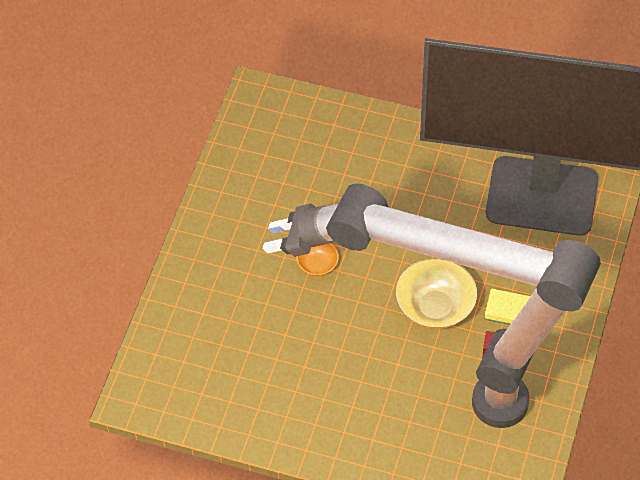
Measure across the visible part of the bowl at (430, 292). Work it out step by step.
True size ≈ 15.7 cm
Edge pixels: (397, 283), (473, 304)
Apparent size = √((473 - 397)² + (304 - 283)²) = 79 px
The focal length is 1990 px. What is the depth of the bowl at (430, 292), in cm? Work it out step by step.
Distance = focal length × true size / apparent size = 1990 × 15.7 / 79 = 395.5 cm
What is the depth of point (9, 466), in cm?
479.0
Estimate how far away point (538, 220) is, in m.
4.081
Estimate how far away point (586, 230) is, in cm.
406.6
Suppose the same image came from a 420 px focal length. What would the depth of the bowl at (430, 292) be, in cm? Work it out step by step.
Distance = focal length × true size / apparent size = 420 × 15.7 / 79 = 83.5 cm
